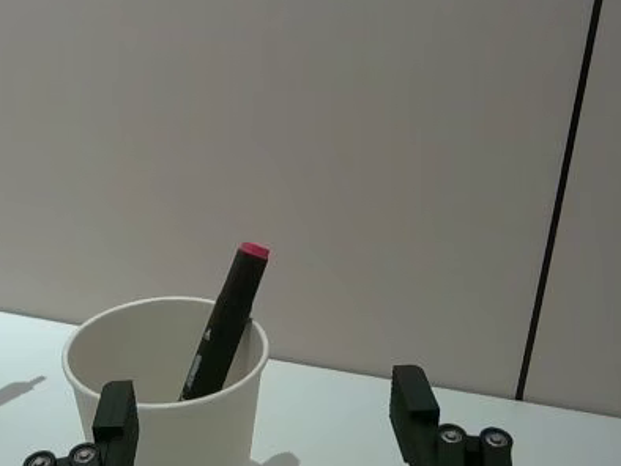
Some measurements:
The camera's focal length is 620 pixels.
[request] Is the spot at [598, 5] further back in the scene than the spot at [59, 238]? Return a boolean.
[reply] false
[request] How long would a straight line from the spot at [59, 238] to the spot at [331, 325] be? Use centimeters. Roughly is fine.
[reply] 22 cm
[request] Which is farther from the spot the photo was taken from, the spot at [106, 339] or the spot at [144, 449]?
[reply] the spot at [106, 339]
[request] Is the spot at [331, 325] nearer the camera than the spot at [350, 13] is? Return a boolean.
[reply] false
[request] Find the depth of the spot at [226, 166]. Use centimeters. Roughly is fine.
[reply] 41 cm
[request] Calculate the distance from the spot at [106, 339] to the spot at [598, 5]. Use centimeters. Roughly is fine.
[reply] 30 cm
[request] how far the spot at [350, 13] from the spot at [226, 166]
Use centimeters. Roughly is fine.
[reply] 13 cm
